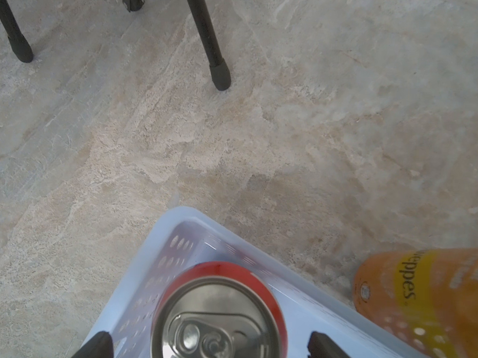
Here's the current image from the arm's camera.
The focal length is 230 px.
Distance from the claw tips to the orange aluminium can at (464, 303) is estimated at 11.1 cm.
